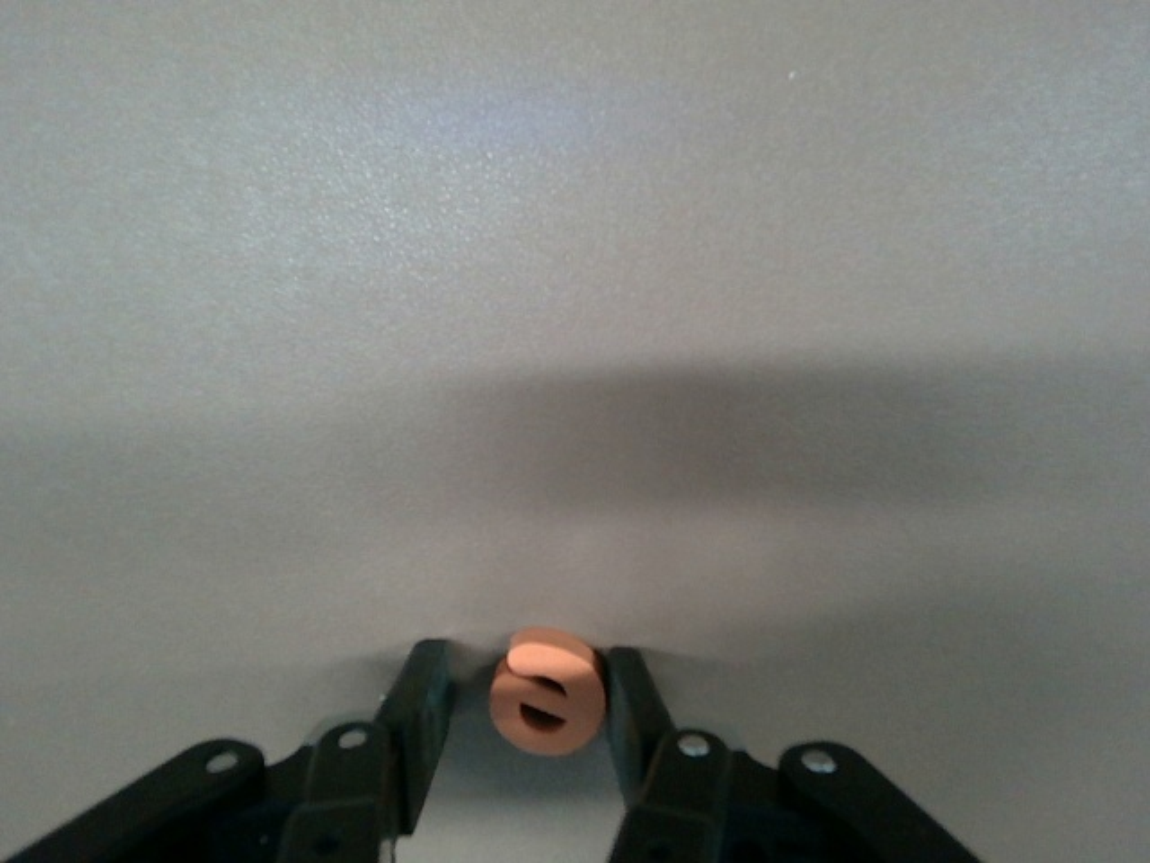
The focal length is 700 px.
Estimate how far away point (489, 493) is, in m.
0.15
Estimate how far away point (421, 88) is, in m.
0.14
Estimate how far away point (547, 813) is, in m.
0.16
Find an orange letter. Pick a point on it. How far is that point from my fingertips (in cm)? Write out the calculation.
Where the fingertips would meet: at (533, 687), depth ≈ 16.4 cm
Orange letter: at (548, 700), depth ≈ 14.8 cm
Forward = object depth − fingertip depth = 14.8 − 16.4 = -1.6 cm
Right of the fingertips ≈ 0.4 cm
Down from the fingertips ≈ -0.3 cm
Distance = √(forward² + right² + down²) = √((-1.6)² + 0.4² + (-0.3)²) = 1.7 cm
